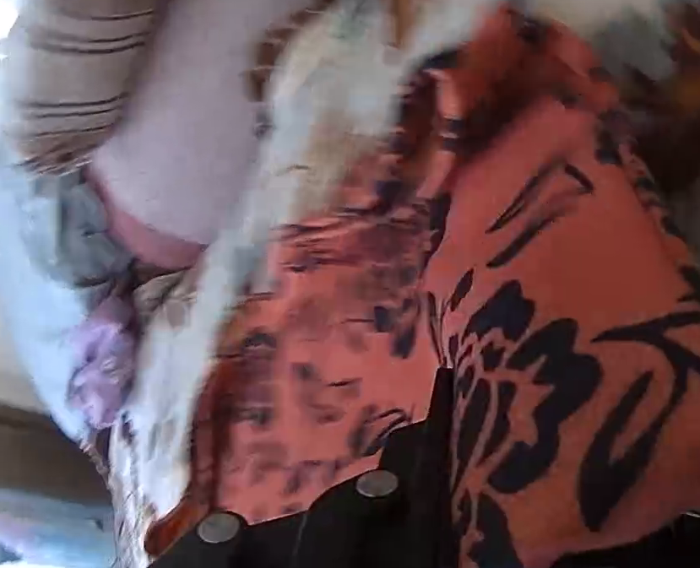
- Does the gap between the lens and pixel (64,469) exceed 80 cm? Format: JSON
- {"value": true}
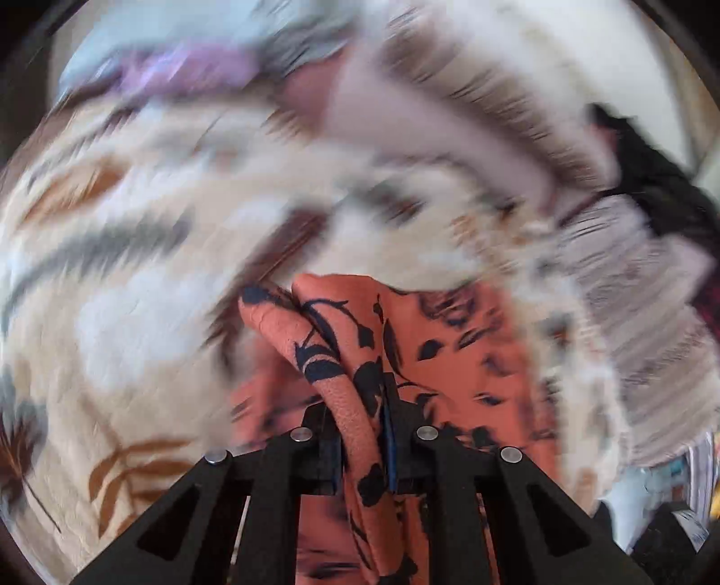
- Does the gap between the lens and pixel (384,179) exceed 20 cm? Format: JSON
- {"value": true}
